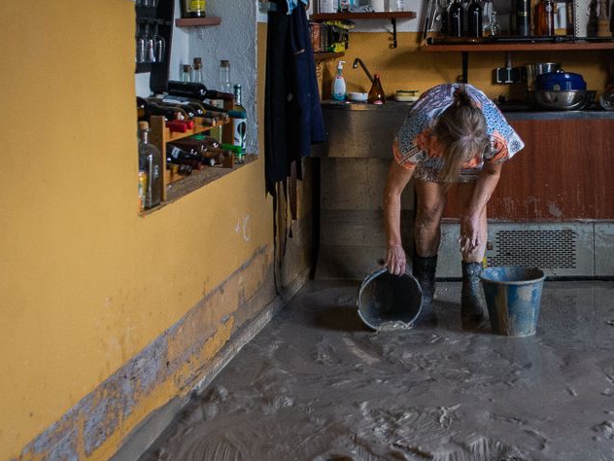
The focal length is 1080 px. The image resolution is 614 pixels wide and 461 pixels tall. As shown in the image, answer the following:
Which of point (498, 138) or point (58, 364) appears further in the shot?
point (498, 138)

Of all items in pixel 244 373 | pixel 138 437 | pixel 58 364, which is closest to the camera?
pixel 58 364

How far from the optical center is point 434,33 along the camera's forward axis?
604cm

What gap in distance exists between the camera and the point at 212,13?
443cm

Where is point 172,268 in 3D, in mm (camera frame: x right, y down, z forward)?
(-415, 119, 3347)

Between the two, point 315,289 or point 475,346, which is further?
point 315,289

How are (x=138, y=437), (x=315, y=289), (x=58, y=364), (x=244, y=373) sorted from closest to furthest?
(x=58, y=364) → (x=138, y=437) → (x=244, y=373) → (x=315, y=289)

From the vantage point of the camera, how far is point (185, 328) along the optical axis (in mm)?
3458

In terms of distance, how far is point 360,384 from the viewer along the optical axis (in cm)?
359

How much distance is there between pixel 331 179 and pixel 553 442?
9.10 feet

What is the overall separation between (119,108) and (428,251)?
2245 mm

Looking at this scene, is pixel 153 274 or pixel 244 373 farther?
pixel 244 373

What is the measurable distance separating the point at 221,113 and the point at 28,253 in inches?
75.5

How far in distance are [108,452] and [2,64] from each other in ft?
3.53

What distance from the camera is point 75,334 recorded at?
256 centimetres

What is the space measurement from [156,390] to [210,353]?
2.01 ft

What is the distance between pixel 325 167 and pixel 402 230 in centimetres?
52

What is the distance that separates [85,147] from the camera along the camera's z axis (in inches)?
105

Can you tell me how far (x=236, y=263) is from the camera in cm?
419

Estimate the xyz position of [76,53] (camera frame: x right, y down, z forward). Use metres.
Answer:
(-0.55, -0.42, 2.61)

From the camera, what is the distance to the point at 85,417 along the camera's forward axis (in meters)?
2.63

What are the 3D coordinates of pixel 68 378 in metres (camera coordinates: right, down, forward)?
(-0.56, 0.35, 2.53)

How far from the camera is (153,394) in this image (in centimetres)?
312
